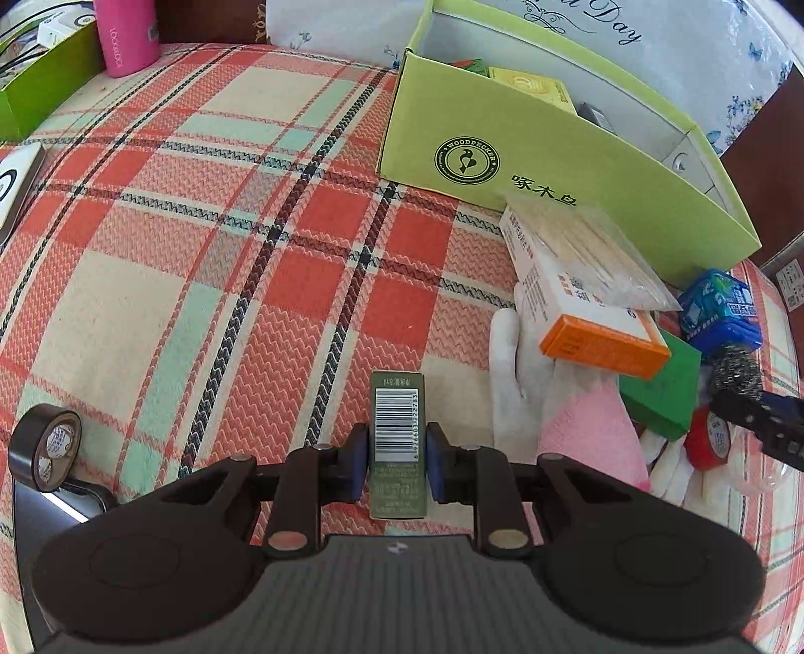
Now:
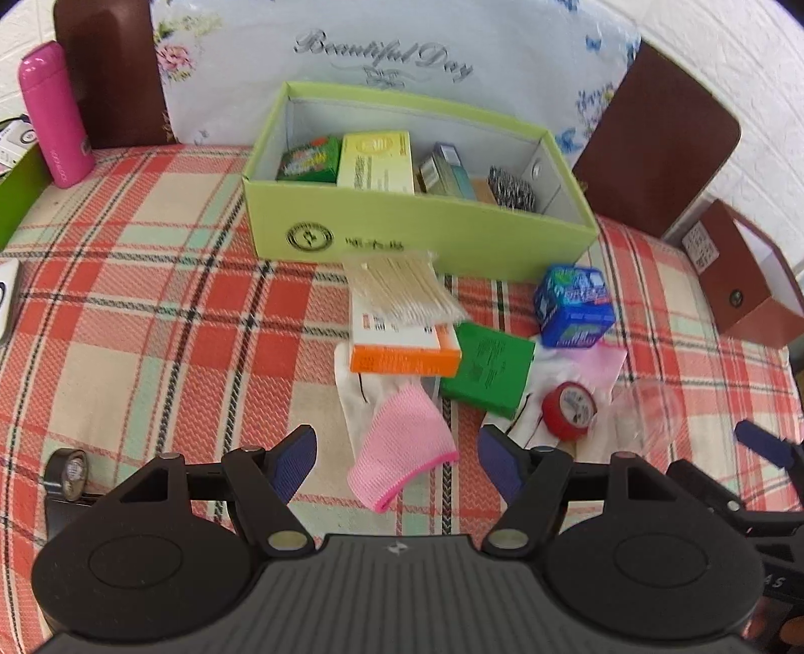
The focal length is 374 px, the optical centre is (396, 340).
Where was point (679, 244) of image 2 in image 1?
[772, 278]
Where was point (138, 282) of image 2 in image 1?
[199, 180]
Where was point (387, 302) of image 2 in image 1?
[585, 266]
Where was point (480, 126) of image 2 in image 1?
[636, 100]
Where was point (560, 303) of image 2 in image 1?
[721, 312]
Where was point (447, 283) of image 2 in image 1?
hidden
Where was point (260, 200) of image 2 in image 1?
[422, 88]
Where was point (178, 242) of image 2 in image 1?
[264, 139]
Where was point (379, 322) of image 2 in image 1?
[581, 290]
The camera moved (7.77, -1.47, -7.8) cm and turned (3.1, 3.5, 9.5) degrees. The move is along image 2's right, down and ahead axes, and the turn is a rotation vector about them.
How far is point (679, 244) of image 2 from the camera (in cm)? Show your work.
In image 1: (772, 278)
Lens distortion: too large to triangulate
Estimated depth: about 46.0 cm
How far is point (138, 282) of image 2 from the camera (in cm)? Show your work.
In image 1: (199, 180)
Lens distortion: too large to triangulate
Estimated depth: about 26.3 cm
